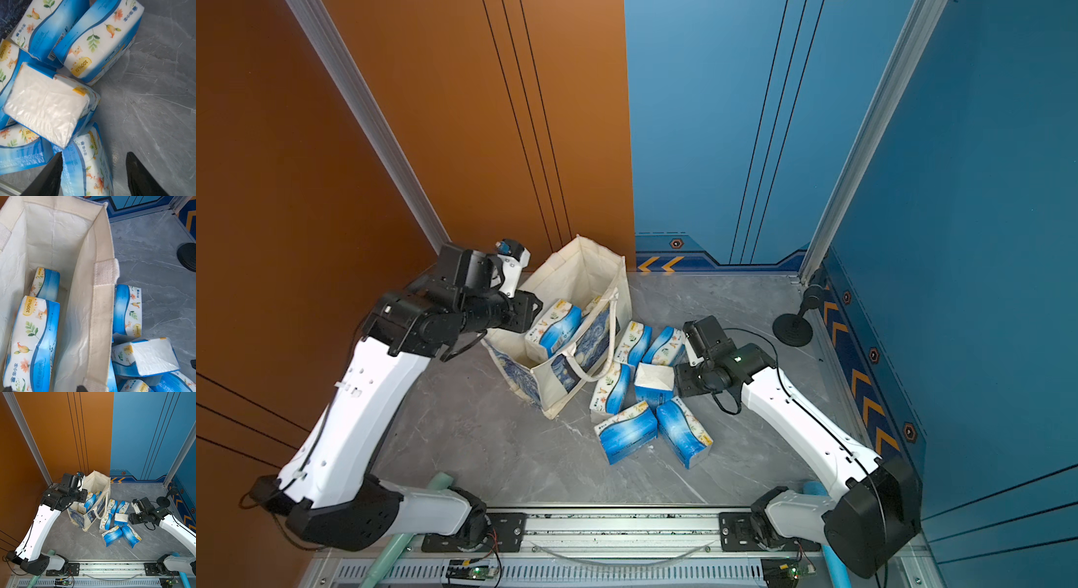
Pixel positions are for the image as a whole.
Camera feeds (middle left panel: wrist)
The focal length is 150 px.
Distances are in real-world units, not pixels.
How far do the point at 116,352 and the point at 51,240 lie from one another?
301mm

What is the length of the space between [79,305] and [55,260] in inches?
6.90

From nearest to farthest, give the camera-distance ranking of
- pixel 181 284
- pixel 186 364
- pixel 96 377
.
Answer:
pixel 96 377
pixel 186 364
pixel 181 284

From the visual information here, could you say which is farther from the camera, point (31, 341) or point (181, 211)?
point (181, 211)

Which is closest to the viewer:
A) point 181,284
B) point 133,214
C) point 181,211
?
point 181,284

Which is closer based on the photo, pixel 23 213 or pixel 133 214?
pixel 23 213

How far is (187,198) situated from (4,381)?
3.082ft

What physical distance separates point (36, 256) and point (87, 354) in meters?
0.275

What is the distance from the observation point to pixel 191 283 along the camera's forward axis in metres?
0.685

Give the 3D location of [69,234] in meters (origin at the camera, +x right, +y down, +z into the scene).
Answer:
(-0.057, -0.109, 0.310)

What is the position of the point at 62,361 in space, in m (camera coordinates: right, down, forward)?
(-0.057, 0.104, 0.242)

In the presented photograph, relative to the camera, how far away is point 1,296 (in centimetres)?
22.2

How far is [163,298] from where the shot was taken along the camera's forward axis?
0.619 metres

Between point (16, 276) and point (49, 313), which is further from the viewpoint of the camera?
point (16, 276)

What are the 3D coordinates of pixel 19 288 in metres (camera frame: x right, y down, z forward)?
(-0.152, -0.011, 0.276)

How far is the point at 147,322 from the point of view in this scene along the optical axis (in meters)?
0.561

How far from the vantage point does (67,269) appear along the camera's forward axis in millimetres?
412

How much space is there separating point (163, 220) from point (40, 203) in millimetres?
642

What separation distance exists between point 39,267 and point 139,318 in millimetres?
295

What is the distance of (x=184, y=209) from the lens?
34.55 inches

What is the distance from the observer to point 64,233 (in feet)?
1.013

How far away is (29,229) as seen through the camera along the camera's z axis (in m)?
0.298

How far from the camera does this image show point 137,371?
1.157ft
